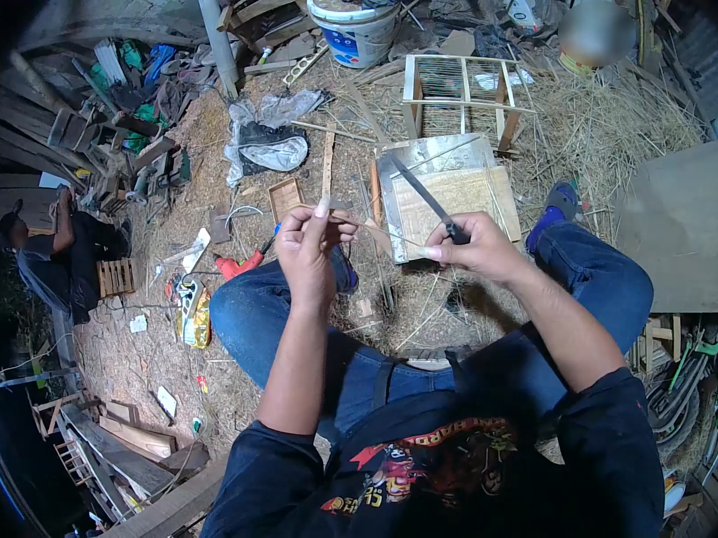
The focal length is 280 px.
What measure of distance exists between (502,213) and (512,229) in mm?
43

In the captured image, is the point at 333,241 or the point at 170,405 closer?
the point at 333,241

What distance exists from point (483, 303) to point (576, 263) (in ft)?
1.146

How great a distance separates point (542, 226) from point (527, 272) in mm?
560

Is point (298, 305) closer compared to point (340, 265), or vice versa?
point (298, 305)

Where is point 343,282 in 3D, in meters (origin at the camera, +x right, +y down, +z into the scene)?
(-0.044, 0.039, 0.817)

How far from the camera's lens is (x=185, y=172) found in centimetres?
99.6

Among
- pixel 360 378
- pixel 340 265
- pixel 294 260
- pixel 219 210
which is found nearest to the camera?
pixel 294 260

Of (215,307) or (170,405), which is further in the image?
(170,405)

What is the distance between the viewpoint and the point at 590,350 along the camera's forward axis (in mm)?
242

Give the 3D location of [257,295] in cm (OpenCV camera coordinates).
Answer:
(-17.6, 4.4, 45.4)

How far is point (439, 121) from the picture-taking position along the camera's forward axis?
2.691ft

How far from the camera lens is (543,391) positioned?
344 mm

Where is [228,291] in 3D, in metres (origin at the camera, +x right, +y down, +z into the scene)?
(-0.230, 0.038, 0.449)

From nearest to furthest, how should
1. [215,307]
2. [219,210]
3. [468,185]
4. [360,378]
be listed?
[215,307]
[360,378]
[468,185]
[219,210]

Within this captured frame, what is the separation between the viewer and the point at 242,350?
1.381ft

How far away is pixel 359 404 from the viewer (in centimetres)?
44.9

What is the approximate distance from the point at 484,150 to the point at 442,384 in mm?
580

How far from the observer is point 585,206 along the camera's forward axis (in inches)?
27.05

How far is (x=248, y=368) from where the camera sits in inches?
17.09

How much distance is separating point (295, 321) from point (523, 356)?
0.375 metres

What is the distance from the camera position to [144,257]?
121.7 cm

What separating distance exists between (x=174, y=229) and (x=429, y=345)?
123.9 centimetres
